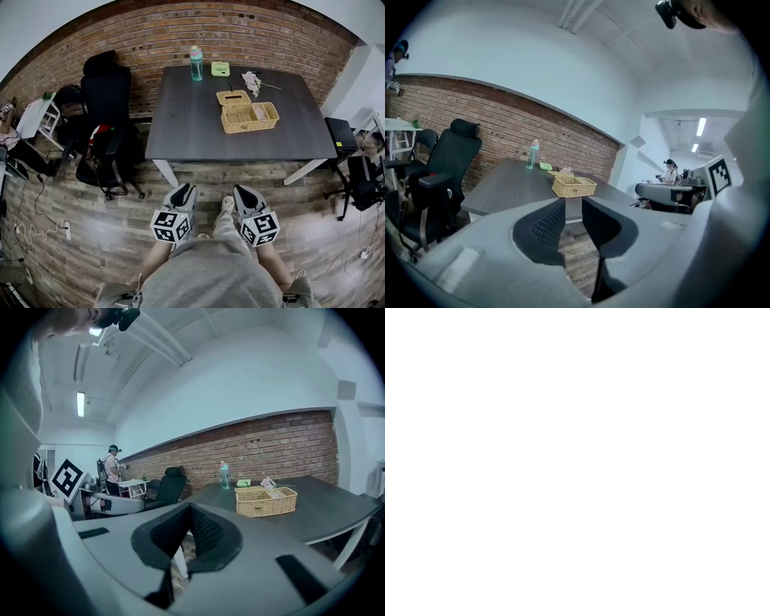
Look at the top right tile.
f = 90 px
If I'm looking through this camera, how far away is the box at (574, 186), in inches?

20.5 in

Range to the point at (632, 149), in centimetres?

158.3 cm

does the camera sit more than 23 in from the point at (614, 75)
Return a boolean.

True

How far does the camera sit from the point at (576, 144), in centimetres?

124.6 cm

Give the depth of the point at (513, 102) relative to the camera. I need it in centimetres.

80.1 cm

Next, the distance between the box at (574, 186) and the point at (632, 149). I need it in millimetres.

1555 mm

